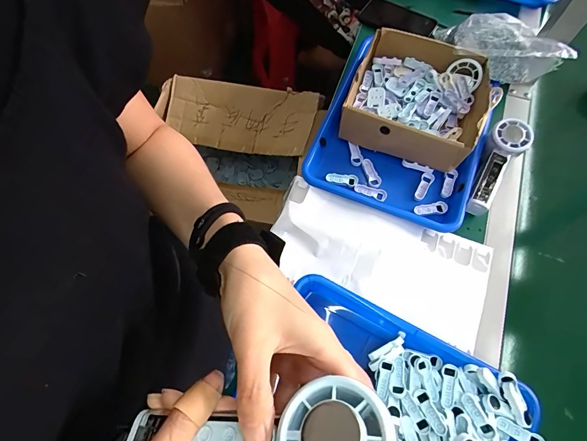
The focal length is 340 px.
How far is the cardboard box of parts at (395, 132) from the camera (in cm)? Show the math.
Opposite edges: (353, 79), (486, 120)
Real span ≈ 22.9 cm
Span in the image = √((486 - 353)² + (120 - 79)²) = 139 px
Distance from the camera = focal length × real span / span in the image = 340 × 22.9 / 139 = 56.0 cm
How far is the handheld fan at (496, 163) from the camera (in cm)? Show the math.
Opposite edges: (526, 122), (467, 213)
Real span ≈ 16.6 cm
Span in the image = √((526 - 467)² + (213 - 122)²) = 108 px
Distance from the camera = focal length × real span / span in the image = 340 × 16.6 / 108 = 52.3 cm
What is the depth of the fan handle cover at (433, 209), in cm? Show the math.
Opposite edges: (413, 209), (448, 207)
Real span ≈ 5.4 cm
Span in the image = √((448 - 413)² + (209 - 207)²) = 35 px
Distance from the camera = focal length × real span / span in the image = 340 × 5.4 / 35 = 52.5 cm
